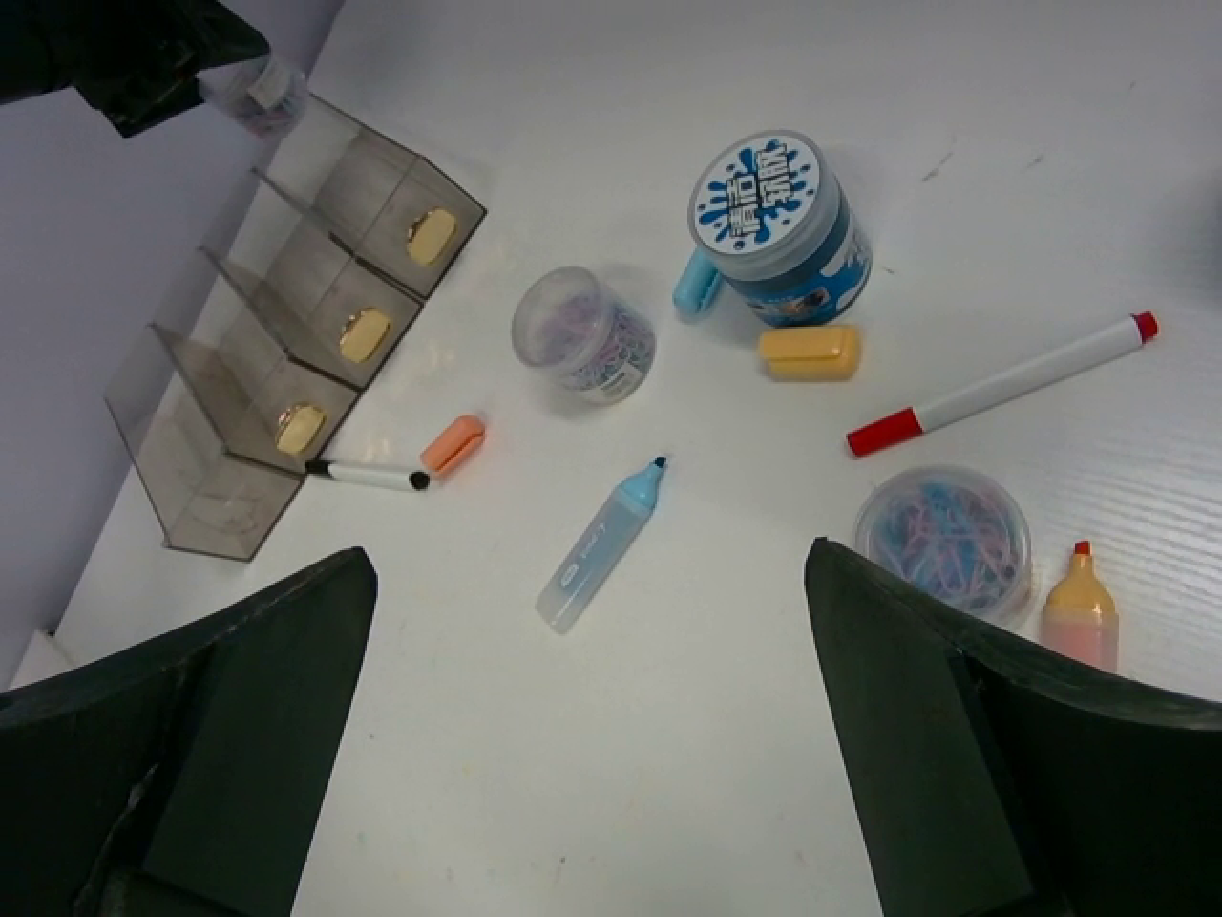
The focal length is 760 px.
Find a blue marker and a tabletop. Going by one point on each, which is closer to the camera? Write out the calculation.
Blue marker: pixel (602, 545), depth ≈ 38.3 cm
Tabletop: pixel (802, 765), depth ≈ 31.0 cm
Depths: 31.0 < 38.3
Closer to the camera: tabletop
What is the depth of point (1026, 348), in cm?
31.0
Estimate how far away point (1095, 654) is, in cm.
26.1
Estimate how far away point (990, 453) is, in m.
0.31
